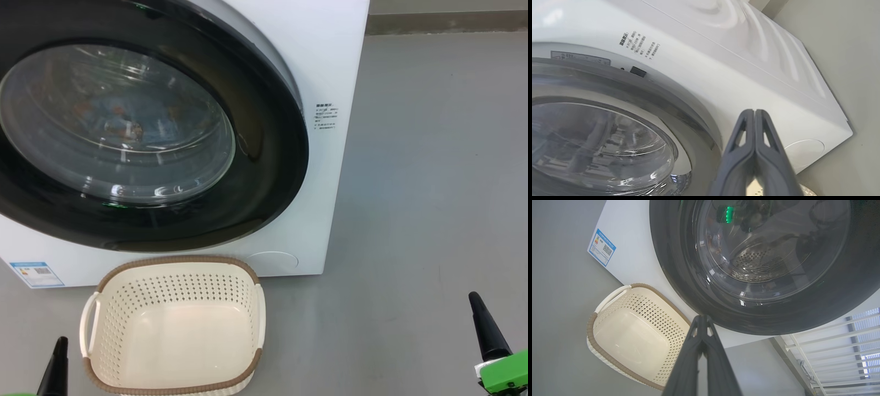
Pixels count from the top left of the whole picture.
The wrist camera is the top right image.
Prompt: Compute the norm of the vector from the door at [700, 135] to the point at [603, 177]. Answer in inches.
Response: About 11.9 in.

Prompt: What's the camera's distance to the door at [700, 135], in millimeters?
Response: About 363 mm.

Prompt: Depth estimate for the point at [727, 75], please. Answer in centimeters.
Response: About 34.5 cm.

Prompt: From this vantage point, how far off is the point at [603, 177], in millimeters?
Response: About 549 mm.

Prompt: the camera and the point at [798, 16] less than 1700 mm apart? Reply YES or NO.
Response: YES.

